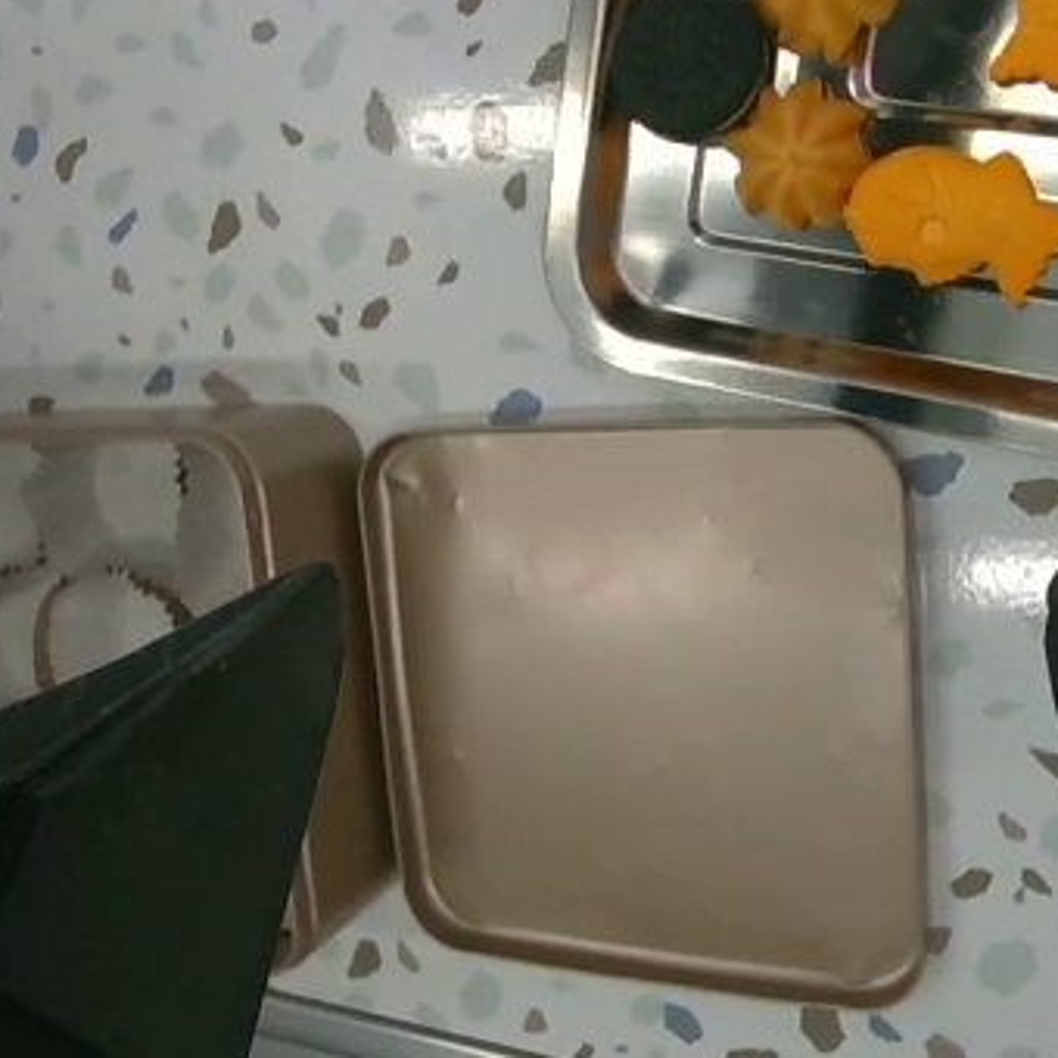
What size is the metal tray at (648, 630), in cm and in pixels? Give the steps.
Physical span ≈ 18.6 cm
Edges: (633, 429), (655, 979)
Apparent span = sqrt((655 - 633)^2 + (979 - 429)^2) = 550 px
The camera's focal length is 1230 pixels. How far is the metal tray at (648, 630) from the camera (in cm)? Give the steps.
Distance from the camera = focal length * physical span / apparent span = 1230 * 18.6 / 550 = 41.6 cm
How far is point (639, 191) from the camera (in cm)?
37.3
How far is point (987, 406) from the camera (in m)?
0.339
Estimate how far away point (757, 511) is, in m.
0.374
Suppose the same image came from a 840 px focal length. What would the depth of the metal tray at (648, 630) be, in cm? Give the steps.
Distance from the camera = focal length * physical span / apparent span = 840 * 18.6 / 550 = 28.4 cm
